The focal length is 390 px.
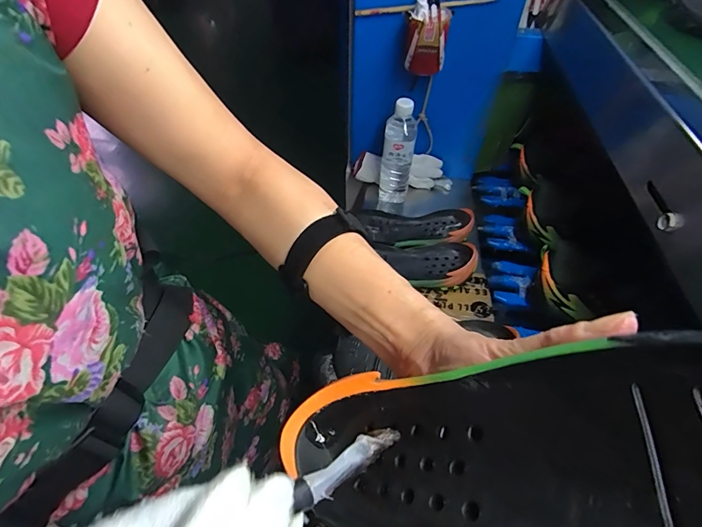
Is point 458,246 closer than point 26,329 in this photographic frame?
No

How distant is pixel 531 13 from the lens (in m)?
0.679

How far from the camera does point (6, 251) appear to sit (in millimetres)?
146

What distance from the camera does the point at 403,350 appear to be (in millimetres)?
250

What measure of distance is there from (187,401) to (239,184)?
0.176m

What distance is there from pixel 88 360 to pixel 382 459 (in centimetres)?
16.2

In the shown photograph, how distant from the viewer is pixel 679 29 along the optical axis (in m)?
0.495

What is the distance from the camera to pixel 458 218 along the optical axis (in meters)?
0.768

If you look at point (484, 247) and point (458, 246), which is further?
point (484, 247)

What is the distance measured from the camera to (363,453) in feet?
0.672

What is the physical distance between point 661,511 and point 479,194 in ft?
2.777

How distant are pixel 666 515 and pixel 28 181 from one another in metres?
0.257

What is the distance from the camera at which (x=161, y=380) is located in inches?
11.93

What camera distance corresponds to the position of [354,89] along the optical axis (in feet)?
2.657

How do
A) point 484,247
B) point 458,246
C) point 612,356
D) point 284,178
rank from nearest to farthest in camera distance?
1. point 612,356
2. point 284,178
3. point 458,246
4. point 484,247

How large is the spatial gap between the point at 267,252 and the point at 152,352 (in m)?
0.120

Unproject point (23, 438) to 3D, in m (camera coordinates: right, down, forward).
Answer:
(-0.150, 0.080, 0.180)

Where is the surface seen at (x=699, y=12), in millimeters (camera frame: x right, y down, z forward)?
(406, -292, 457)

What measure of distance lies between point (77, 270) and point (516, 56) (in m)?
0.777

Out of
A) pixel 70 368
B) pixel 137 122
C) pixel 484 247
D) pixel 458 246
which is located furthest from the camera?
pixel 484 247

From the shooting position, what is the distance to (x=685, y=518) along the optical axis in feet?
0.406

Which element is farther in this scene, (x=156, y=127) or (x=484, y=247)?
(x=484, y=247)

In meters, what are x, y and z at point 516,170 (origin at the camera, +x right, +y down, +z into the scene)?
(0.386, -0.218, 0.919)
